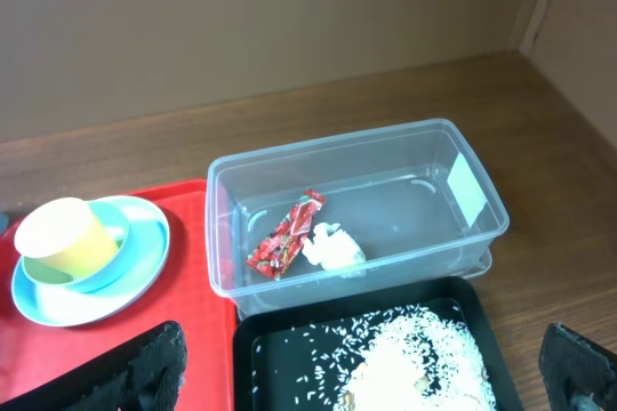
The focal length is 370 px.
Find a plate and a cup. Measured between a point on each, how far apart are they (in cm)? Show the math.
Plate: pixel (57, 307), depth: about 43.8 cm
Cup: pixel (62, 238), depth: about 39.5 cm
Difference in the image plane: about 9.6 cm
Depth difference = 43.8 - 39.5 = 4.3 cm
Distance = sqrt(difference in the image plane^2 + depth difference^2) = sqrt(9.6^2 + 4.3^2) = 10.5 cm
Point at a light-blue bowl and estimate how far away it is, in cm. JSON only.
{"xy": [41, 274], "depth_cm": 41.5}
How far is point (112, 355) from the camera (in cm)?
7.2
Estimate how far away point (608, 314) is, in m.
0.44
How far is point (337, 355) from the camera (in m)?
0.41
